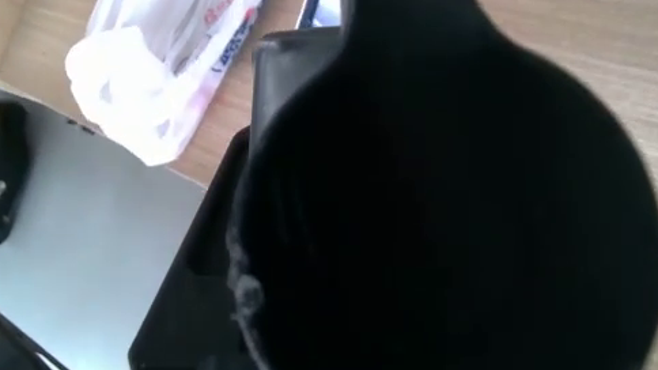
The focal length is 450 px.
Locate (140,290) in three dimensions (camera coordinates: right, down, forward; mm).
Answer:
(-572, 320, 1324)

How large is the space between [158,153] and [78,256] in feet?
4.101

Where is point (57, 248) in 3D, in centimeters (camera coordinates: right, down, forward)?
(-95.9, 22.5, 150.7)

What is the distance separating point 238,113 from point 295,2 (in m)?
0.127

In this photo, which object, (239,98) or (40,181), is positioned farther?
(40,181)

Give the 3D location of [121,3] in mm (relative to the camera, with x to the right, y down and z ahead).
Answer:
(-225, -197, 454)

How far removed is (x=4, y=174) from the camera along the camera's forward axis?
1.592 m

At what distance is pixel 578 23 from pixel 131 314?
4.438 feet

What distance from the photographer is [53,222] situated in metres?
1.545

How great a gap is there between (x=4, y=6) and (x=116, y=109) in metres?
0.443

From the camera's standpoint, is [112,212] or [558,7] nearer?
[558,7]

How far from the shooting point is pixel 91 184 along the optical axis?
151.1 cm

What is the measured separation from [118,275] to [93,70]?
109.8cm

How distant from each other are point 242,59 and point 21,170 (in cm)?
164.0

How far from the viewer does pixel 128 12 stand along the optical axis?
460 mm

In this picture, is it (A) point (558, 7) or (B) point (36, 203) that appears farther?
(B) point (36, 203)

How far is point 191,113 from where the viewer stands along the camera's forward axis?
0.446 metres

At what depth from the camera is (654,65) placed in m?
0.313

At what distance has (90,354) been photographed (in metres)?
1.339

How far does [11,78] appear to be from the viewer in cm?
64.2

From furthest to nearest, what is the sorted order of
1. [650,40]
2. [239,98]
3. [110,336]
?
1. [110,336]
2. [239,98]
3. [650,40]

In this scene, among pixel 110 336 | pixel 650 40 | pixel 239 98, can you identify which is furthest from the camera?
pixel 110 336

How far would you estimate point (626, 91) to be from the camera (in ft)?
1.036
